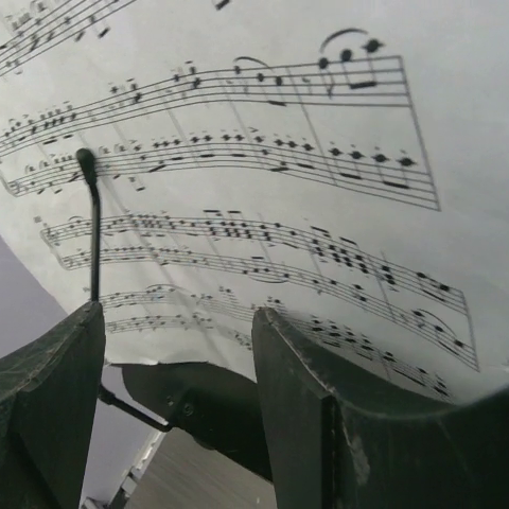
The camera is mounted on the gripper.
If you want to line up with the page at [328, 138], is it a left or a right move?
Right, no doubt.

